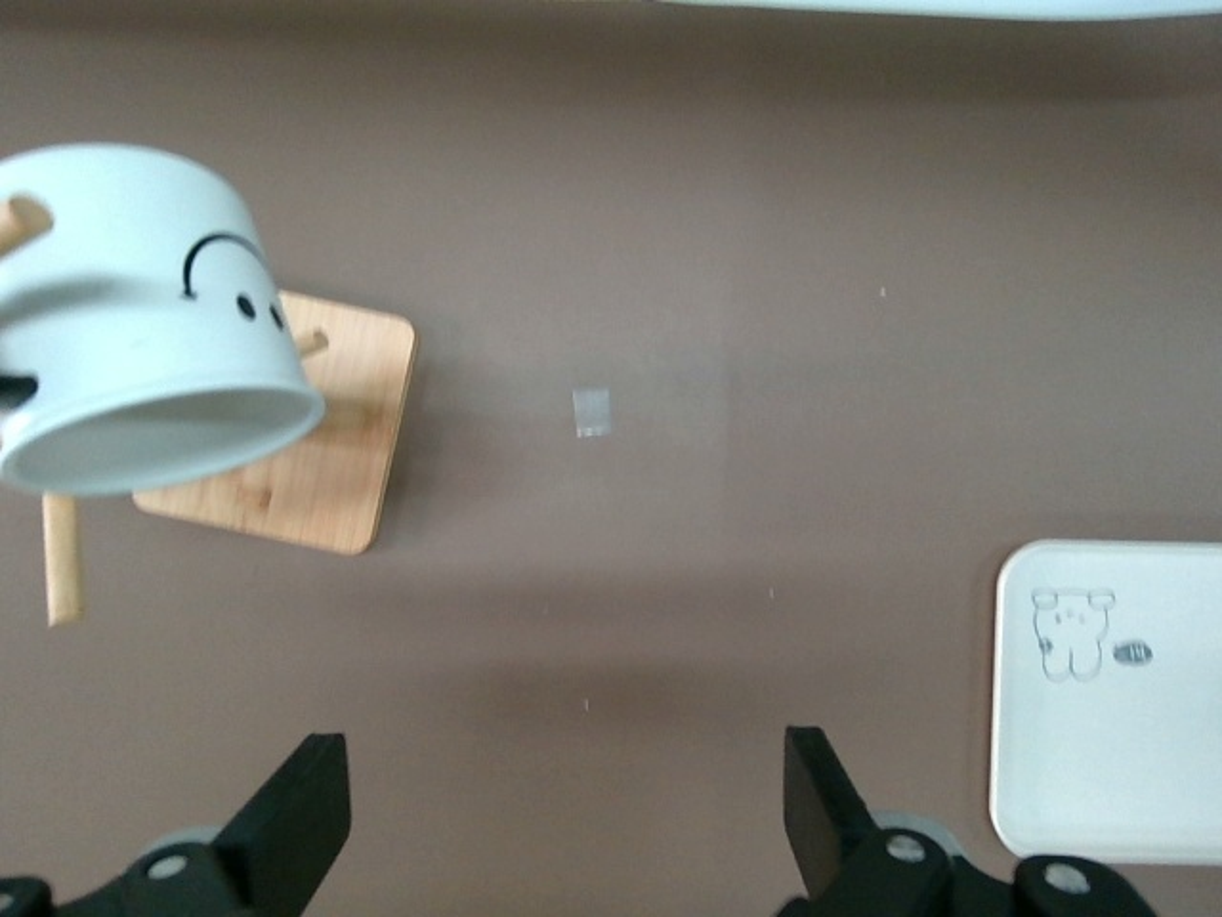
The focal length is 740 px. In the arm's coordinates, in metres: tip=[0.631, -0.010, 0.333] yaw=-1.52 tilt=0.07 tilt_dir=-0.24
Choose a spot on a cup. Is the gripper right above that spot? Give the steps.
Cup: pixel (149, 367)
Going straight down, the gripper lands at: (593, 548)
Offset right in the picture ~ -0.121 m
Offset up in the picture ~ 0.092 m
Picture right, in the arm's axes = (cos(yaw), sin(yaw)) = (cos(-1.52), sin(-1.52)) = (0.051, -0.999)
Picture up, in the arm's axes = (-sin(yaw), cos(yaw)) = (0.999, 0.051)
Move = offset right * picture right + offset up * picture up = -0.121 * (0.051, -0.999) + 0.092 * (0.999, 0.051) = (0.086, 0.126) m
Goal = tip + move = (0.631, -0.010) + (0.086, 0.126) = (0.717, 0.116) m
Distance to move = sqrt(0.086**2 + 0.126**2) = 0.153 m
Lined up (within 0.02 m)? 0.153 >= 0.02, so no
